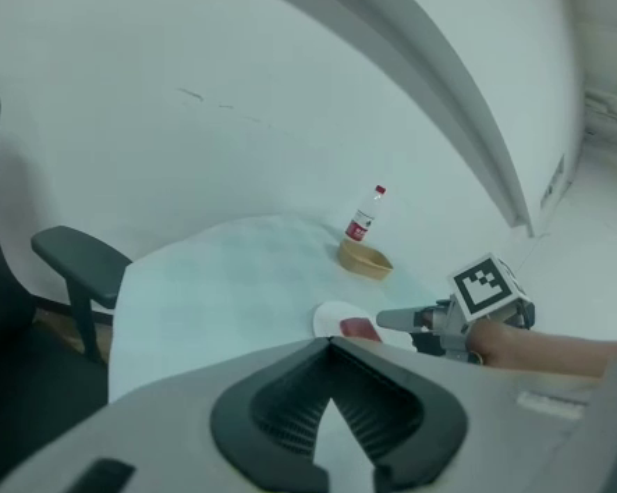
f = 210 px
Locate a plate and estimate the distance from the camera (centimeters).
329,321, 35 cm

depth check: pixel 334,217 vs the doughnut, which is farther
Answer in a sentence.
I can't spot any doughnut.

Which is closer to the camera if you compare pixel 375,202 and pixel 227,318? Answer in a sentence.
Depth-wise, of pixel 375,202 and pixel 227,318, the nearer is pixel 227,318.

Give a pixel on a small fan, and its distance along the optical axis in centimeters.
I can't spot any small fan.

